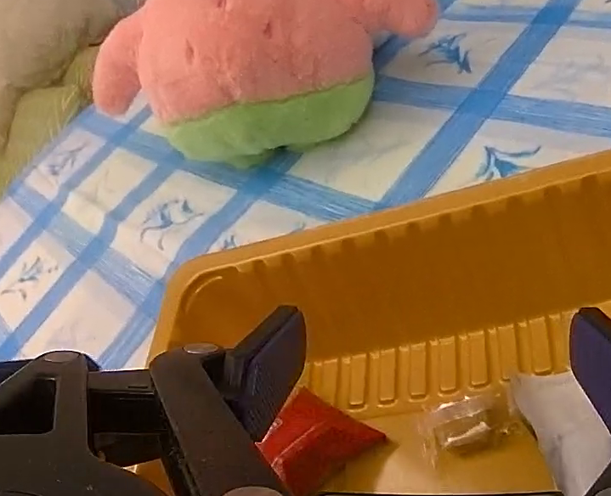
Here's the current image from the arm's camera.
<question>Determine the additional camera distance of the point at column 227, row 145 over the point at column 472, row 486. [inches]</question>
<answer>7.2 in</answer>
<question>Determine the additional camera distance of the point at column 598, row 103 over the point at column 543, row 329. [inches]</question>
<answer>3.3 in</answer>
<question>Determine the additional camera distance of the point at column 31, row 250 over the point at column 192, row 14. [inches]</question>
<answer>7.2 in</answer>
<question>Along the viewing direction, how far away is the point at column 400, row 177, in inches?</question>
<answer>15.4 in</answer>
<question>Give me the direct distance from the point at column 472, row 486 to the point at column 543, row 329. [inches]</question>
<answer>3.1 in</answer>
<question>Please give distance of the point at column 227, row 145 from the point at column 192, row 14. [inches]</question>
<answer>3.6 in</answer>
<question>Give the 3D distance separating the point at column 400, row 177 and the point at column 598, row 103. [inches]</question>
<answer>5.2 in</answer>
